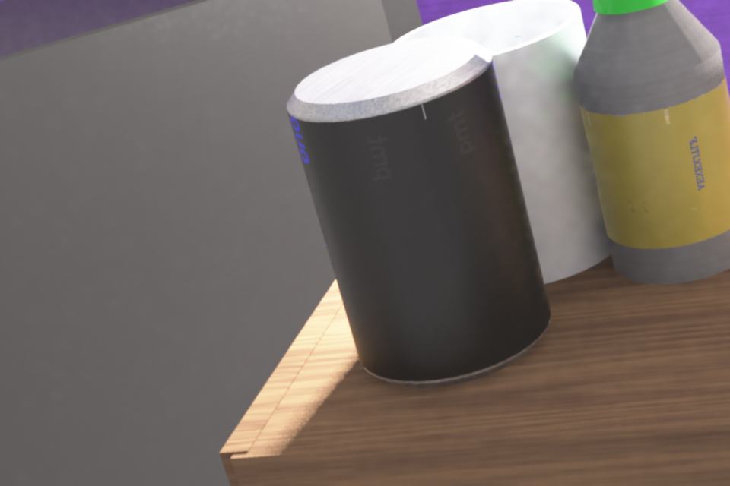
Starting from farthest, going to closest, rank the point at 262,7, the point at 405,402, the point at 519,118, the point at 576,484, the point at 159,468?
the point at 159,468 → the point at 262,7 → the point at 519,118 → the point at 405,402 → the point at 576,484

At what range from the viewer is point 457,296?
50.6 centimetres

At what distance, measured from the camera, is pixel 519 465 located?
48.1cm

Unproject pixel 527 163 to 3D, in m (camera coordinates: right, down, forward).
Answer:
(0.062, -0.031, 0.563)

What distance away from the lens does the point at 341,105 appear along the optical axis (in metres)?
0.487

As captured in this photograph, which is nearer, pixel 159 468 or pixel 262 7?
pixel 262 7

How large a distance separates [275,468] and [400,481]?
0.148ft

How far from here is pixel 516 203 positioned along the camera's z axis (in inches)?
20.31

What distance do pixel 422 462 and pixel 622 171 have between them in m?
0.135

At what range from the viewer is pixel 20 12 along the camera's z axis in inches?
87.39

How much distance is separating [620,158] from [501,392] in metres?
0.101

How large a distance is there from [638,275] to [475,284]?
0.278 ft

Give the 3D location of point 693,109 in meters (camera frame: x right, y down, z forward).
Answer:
(0.118, -0.048, 0.527)

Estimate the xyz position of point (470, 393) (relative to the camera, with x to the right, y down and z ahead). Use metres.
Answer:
(0.037, 0.053, 0.514)

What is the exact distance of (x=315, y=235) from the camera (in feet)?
6.823

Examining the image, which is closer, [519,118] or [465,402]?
[465,402]

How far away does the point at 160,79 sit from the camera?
1970 millimetres

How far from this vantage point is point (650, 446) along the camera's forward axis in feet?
1.523

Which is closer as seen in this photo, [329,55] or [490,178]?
[490,178]

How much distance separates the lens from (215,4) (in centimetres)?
194.9

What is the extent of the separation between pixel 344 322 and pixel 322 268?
1502 millimetres

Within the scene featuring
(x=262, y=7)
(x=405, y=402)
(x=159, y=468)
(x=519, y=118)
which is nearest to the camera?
(x=405, y=402)
